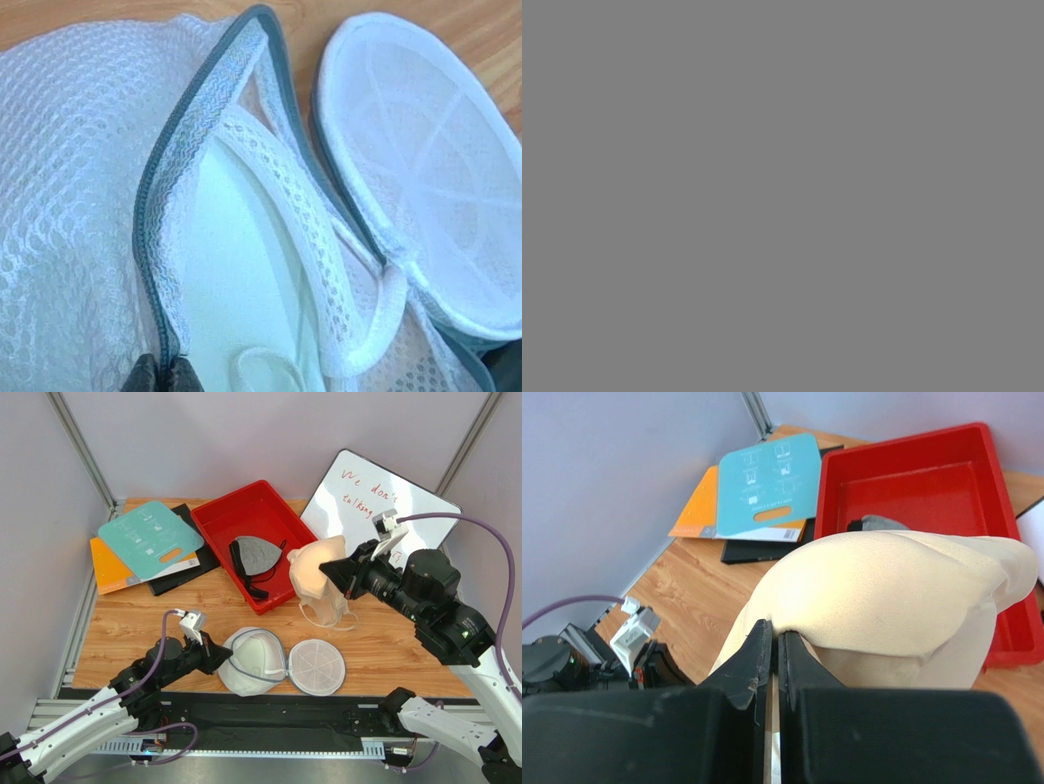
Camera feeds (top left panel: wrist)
- the spot at 106,151 depth estimate: 6.6 in.
- the spot at 60,192 depth estimate: 6.3 in.
- the spot at 349,172 depth estimate: 11.8 in.
